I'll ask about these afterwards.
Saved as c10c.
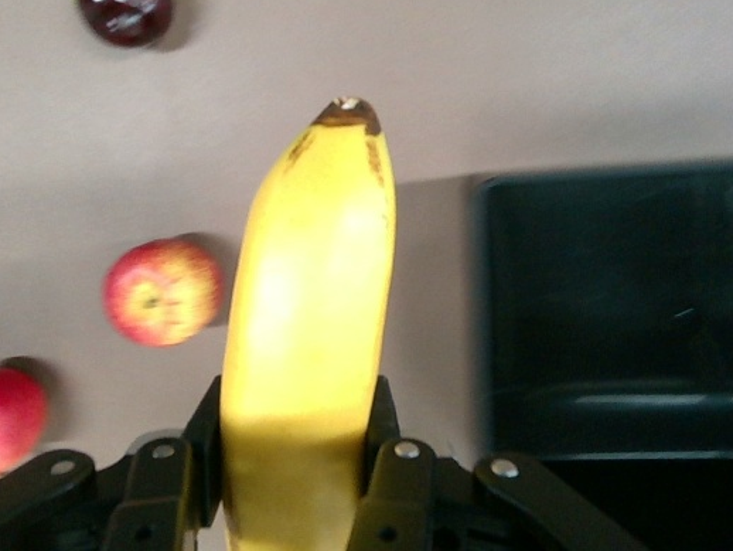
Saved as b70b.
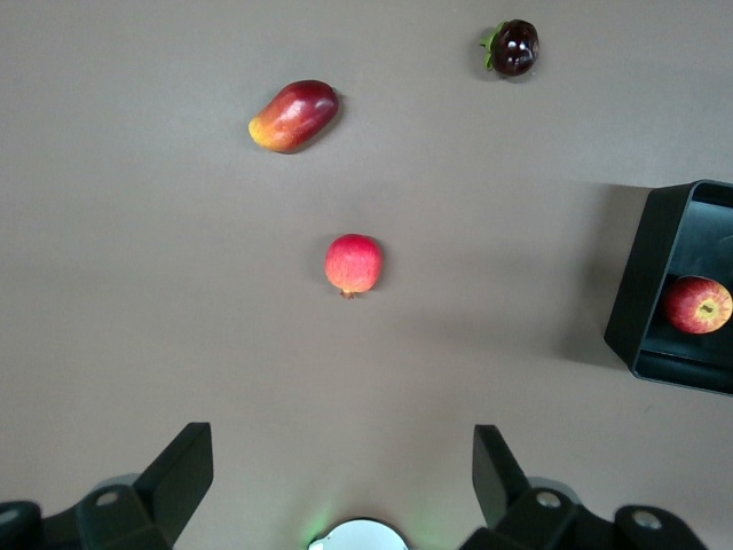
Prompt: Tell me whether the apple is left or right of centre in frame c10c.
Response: left

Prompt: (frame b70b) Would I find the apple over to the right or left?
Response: right

